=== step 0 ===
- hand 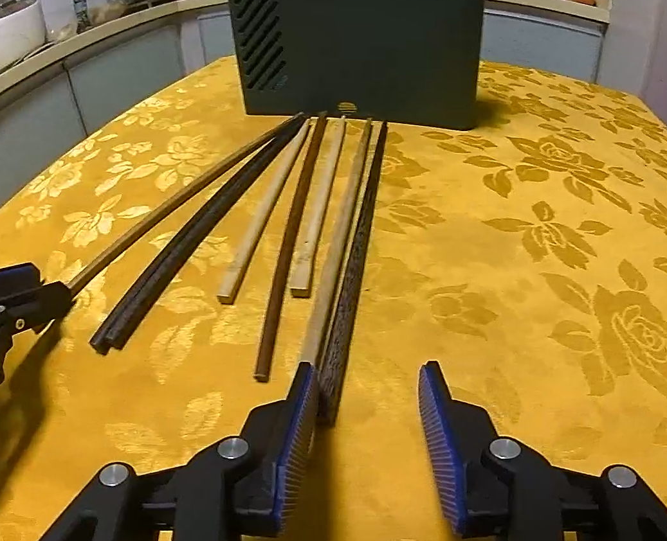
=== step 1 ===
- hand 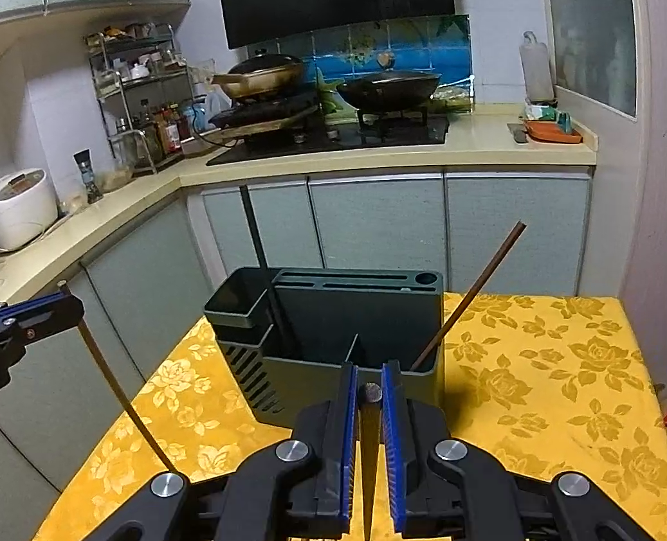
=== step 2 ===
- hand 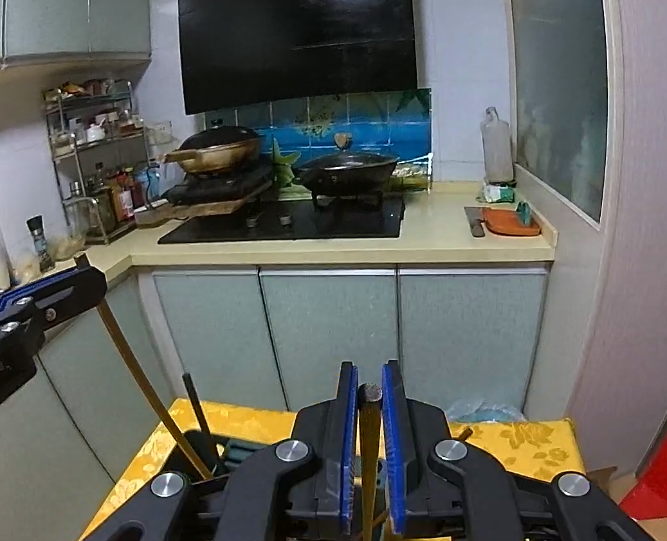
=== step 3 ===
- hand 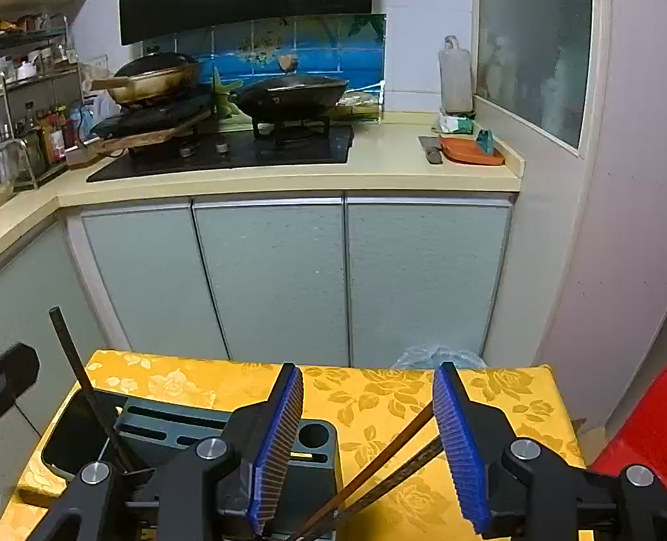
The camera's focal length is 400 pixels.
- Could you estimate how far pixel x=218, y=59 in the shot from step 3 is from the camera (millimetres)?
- 1198 millimeters from the camera.
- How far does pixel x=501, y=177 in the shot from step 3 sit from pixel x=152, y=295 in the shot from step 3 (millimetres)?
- Roughly 958 millimeters.
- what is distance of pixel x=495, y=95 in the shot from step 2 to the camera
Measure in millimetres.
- Close to 1218 millimeters.
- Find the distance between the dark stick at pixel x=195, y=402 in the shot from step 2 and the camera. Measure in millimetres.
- Close to 314 millimeters.
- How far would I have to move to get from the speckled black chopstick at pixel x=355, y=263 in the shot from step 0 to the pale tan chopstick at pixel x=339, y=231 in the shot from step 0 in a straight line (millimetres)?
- It's about 26 millimeters.
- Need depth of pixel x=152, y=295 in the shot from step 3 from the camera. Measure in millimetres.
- It's 1049 millimeters away.
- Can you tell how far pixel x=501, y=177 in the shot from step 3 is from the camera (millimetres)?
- Somewhere near 793 millimeters.
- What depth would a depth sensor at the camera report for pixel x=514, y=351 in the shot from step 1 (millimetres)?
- 449 millimeters from the camera.
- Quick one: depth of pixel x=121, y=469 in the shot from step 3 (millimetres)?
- Its depth is about 230 millimeters.
